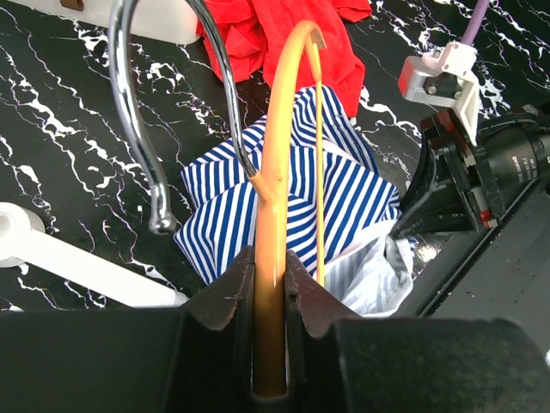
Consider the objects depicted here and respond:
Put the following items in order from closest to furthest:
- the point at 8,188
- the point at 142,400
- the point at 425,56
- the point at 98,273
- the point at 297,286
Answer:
the point at 142,400 < the point at 297,286 < the point at 425,56 < the point at 98,273 < the point at 8,188

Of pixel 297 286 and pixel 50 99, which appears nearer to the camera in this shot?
pixel 297 286

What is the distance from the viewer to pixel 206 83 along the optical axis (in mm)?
403

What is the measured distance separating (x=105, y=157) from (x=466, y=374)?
0.399 metres

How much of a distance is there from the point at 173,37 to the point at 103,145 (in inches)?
6.18

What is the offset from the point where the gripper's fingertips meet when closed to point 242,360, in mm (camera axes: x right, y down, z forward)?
(-5, 11, -82)

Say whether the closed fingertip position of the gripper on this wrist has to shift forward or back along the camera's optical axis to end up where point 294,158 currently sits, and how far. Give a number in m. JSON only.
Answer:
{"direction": "forward", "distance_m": 0.164}

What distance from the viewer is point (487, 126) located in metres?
0.273

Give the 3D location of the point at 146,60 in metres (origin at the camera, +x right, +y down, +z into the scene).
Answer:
(-0.157, -0.180, 0.401)

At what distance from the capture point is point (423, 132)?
0.296m

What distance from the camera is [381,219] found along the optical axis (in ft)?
0.992

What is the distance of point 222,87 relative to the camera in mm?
404

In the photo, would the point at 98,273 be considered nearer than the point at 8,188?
Yes

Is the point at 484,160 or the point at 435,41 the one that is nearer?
the point at 484,160

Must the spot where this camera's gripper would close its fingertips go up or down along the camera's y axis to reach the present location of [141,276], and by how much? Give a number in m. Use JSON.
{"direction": "down", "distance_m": 0.044}

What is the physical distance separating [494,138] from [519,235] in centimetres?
19.8

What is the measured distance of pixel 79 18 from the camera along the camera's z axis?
0.401 m

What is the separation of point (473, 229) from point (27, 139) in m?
0.465

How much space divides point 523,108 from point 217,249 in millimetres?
280

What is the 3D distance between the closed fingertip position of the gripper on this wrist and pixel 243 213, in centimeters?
14.6

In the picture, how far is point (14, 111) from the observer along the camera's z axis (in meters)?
0.365

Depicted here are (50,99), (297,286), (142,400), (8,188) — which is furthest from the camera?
(50,99)

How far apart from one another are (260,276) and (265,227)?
0.017 metres

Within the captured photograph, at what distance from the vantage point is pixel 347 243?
29.3cm

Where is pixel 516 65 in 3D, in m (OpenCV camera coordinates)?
(0.342, -0.204, 0.471)

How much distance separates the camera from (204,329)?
0.139 ft

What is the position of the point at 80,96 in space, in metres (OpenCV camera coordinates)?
(-0.224, -0.129, 0.379)
